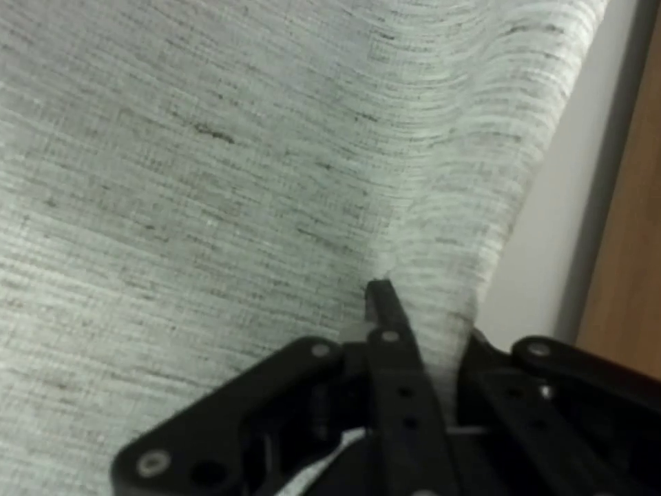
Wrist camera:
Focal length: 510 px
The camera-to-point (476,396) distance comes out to 10.2 centimetres.
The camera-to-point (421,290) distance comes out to 14.6 centimetres.
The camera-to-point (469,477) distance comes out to 8.6 centimetres.
